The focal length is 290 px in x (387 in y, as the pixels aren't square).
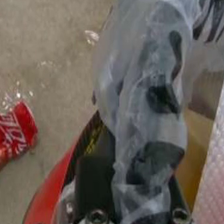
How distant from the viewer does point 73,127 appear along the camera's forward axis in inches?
22.49

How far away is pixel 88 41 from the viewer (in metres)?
0.678

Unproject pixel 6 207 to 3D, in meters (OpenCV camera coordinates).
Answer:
(-0.173, 0.117, 0.462)

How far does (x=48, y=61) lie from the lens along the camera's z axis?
2.027 feet

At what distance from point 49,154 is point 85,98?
0.414 feet

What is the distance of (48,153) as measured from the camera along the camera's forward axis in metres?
0.530

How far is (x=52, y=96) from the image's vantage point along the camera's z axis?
58.3 cm

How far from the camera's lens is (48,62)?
2.019ft

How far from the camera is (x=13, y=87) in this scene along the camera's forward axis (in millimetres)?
562

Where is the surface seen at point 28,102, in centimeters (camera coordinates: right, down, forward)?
(-16.0, -1.5, 56.0)

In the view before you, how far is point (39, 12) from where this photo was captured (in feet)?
2.182

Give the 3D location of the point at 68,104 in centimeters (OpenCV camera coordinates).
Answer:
(-8.8, -1.1, 58.9)

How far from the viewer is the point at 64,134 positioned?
22.01 inches
